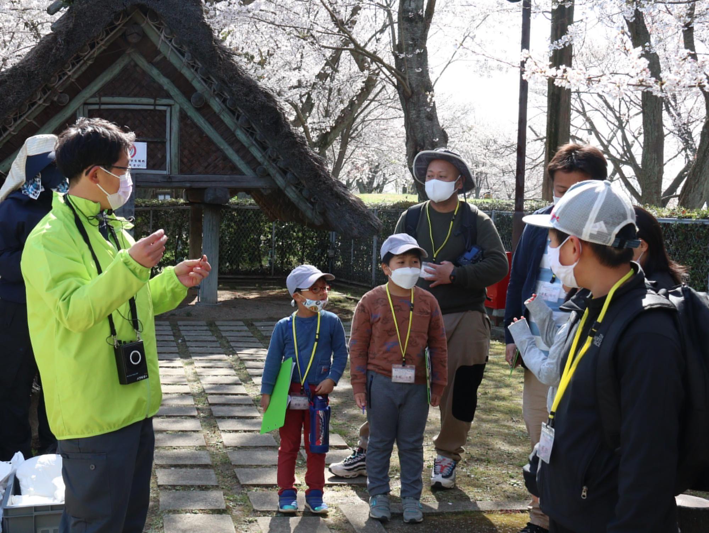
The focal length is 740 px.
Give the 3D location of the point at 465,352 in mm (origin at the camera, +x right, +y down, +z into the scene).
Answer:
(745, 572, 4926)

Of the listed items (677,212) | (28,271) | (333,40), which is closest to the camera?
(28,271)

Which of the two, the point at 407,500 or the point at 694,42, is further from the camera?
the point at 694,42

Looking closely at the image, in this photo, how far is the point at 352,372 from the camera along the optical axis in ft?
14.7

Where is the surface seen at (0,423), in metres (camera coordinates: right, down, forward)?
(-2.24, 0.99, 4.66)

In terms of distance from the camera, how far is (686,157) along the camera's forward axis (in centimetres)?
3222

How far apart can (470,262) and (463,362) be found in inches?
26.3

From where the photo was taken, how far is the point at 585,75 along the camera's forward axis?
11.1m

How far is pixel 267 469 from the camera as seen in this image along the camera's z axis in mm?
5102

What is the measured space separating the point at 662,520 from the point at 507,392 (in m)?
5.71

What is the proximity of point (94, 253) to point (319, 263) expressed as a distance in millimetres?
14083

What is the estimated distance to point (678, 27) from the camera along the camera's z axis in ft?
54.8

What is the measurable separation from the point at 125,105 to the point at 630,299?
33.0 feet

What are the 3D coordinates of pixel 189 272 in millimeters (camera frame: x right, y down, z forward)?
(-689, 23, 3078)

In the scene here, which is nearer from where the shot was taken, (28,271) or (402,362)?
(28,271)

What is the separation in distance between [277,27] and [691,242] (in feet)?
43.8

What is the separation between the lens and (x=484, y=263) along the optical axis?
4.89 meters

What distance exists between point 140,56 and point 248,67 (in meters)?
8.80

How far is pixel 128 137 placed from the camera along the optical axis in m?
3.00

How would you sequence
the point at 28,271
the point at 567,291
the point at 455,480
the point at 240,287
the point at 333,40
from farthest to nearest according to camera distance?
the point at 333,40, the point at 240,287, the point at 455,480, the point at 567,291, the point at 28,271

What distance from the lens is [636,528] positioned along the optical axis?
208 centimetres

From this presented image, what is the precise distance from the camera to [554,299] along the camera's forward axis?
4.11 metres

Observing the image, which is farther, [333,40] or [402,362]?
[333,40]
